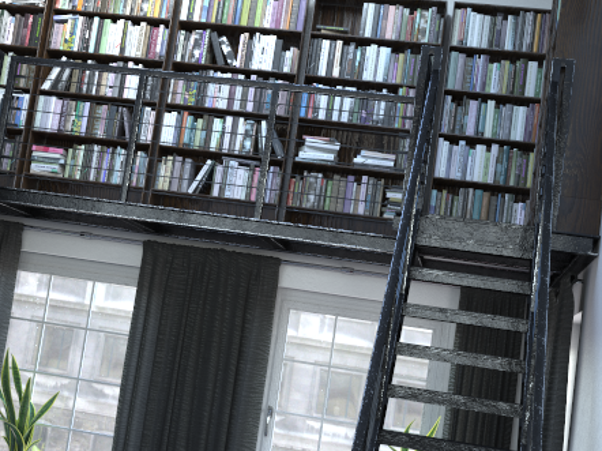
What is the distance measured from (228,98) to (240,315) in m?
1.49

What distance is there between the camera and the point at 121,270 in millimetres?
8262

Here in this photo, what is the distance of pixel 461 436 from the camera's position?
25.0ft

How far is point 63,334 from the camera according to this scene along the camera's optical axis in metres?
8.27

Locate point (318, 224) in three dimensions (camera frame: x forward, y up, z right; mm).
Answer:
(7987, 11, 109)

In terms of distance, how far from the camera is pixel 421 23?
781 centimetres

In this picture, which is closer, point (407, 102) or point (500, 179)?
point (407, 102)

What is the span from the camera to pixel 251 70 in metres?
7.90

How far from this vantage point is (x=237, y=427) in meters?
7.77

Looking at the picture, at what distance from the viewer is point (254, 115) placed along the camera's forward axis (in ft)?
26.0

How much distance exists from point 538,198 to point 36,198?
3134 millimetres

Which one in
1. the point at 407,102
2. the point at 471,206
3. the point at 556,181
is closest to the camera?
the point at 556,181

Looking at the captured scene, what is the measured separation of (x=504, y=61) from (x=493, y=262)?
149 centimetres

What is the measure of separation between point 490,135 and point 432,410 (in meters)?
1.80

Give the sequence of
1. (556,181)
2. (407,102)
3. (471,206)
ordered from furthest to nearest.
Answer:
(471,206) → (407,102) → (556,181)

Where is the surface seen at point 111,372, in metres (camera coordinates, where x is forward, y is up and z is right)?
(8.20, -1.00, -1.30)

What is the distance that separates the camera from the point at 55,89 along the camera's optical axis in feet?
26.5

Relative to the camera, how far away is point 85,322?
827cm

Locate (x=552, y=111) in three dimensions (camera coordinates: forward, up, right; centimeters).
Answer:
(563, 53, 115)

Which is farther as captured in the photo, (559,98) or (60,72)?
(60,72)

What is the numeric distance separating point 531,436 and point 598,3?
2675mm

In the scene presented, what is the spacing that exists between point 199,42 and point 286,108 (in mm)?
752

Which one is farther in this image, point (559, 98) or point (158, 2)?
point (158, 2)
